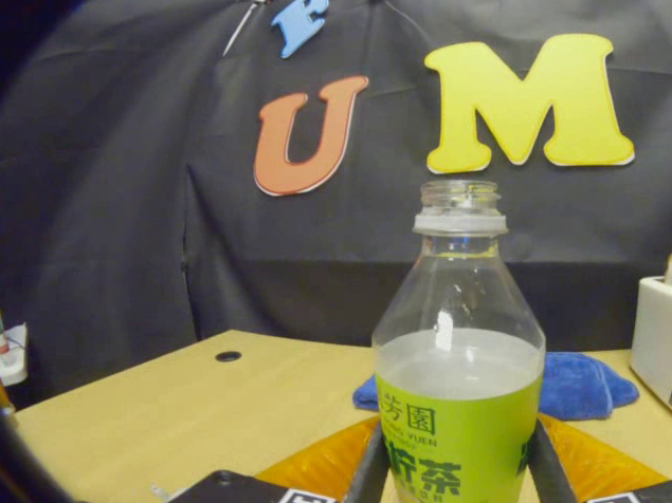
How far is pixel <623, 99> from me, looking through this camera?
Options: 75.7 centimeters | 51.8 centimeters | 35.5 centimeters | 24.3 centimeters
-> 35.5 centimeters
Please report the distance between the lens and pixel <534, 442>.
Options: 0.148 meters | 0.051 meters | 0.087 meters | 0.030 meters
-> 0.087 meters
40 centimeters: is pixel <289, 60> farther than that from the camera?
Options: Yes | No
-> Yes
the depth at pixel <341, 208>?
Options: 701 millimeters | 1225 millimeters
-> 701 millimeters
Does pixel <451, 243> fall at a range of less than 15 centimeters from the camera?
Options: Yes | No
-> Yes
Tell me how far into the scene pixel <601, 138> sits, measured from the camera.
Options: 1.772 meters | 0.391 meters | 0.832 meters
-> 0.391 meters
